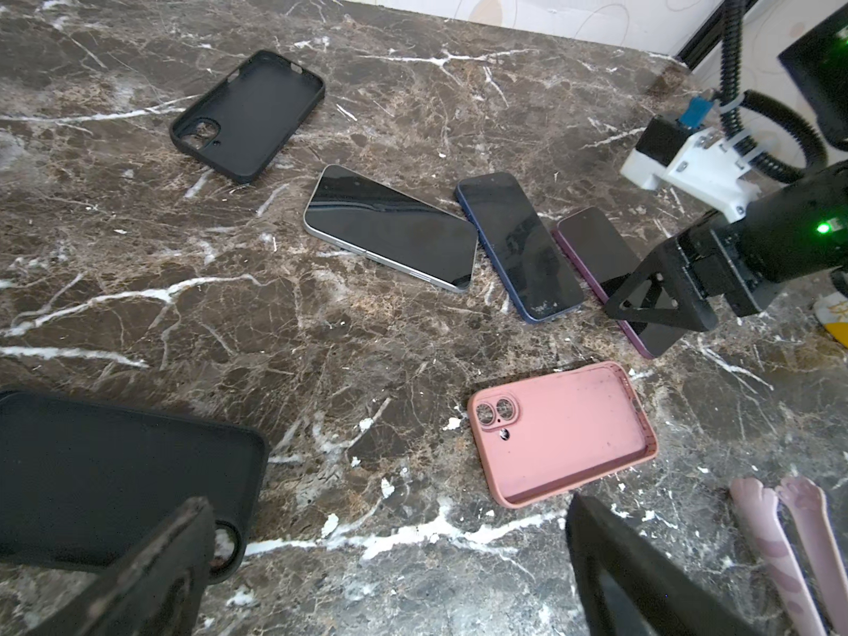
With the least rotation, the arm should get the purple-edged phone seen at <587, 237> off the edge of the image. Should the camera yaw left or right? left
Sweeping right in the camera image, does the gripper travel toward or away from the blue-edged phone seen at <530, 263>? toward
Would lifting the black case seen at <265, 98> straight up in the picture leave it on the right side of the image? no
